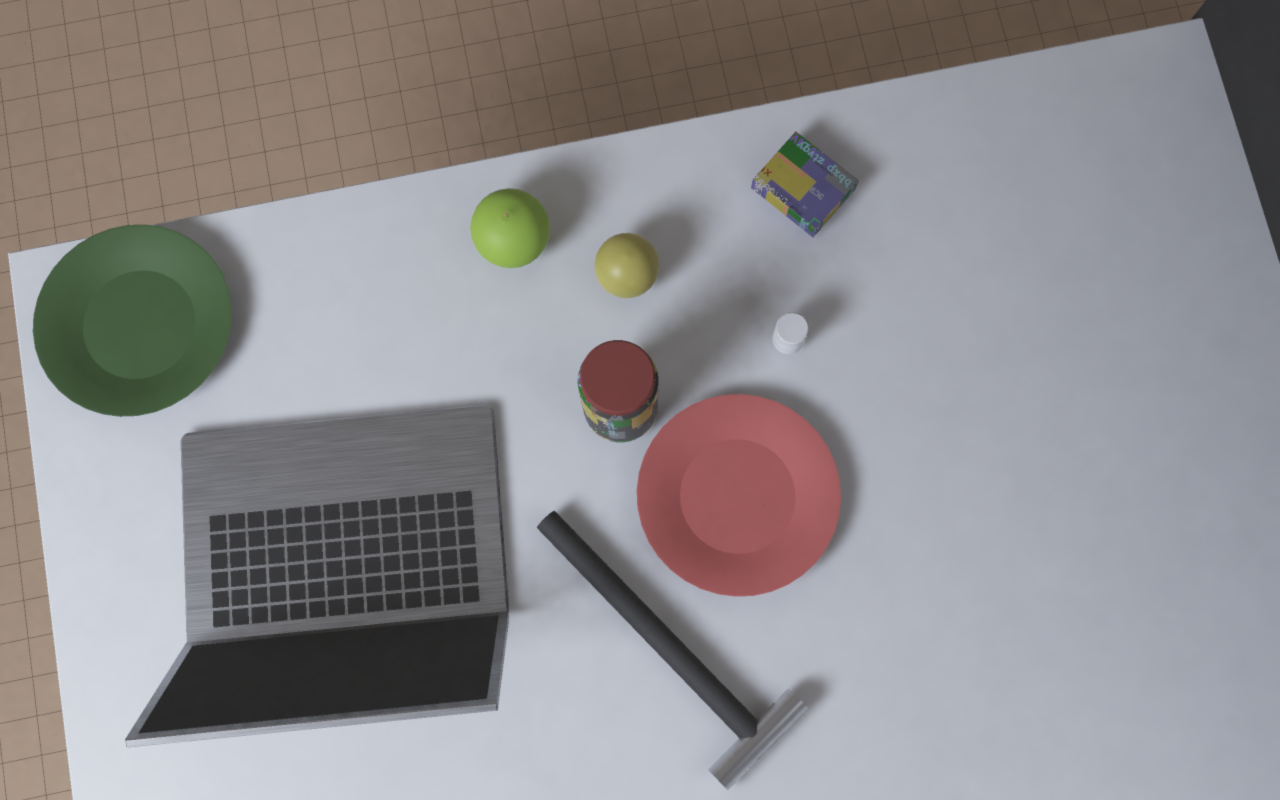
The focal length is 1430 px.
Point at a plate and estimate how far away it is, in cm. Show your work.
Pixel: (738, 495)
Edge pixels: (637, 495), (840, 495)
Apparent span = 840 - 637 = 203 px
Actual span ≈ 20.2 cm
Depth = focal length · actual span / apparent span = 1430 · 20.2 / 203 = 142.3 cm
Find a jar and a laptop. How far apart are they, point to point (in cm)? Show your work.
Jar: at (619, 390), depth ≈ 132.6 cm
Laptop: at (337, 576), depth ≈ 141.9 cm
Offset in the image plane ≈ 33.6 cm
Depth offset = 141.9 - 132.6 = 9.3 cm
Distance = √(offset in the image plane² + depth offset²) = √(33.6² + 9.3²) = 34.9 cm
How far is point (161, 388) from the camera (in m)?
1.462
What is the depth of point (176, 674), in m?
1.337
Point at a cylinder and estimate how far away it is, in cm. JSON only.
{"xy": [790, 333], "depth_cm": 143.5}
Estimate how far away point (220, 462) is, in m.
1.446
